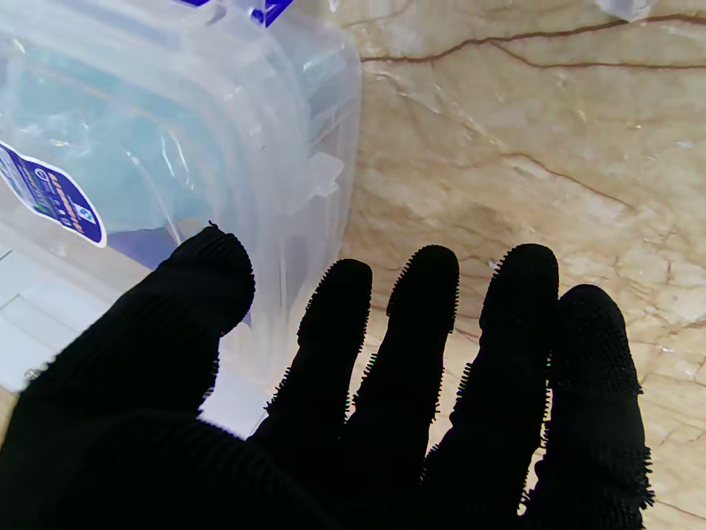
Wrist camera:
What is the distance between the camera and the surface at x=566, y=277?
It's roughly 16cm from the lens.
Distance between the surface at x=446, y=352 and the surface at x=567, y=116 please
About 13cm apart.
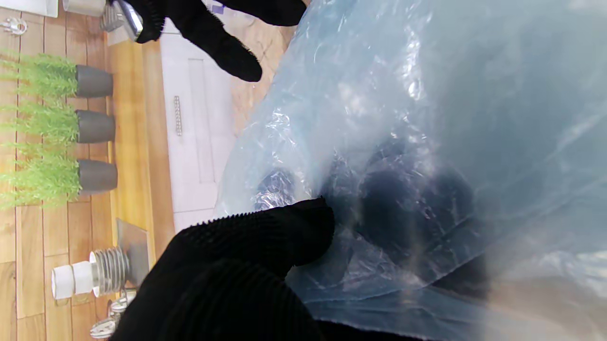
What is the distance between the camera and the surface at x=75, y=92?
It's roughly 41cm from the lens.
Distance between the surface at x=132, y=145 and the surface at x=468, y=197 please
About 49cm apart.
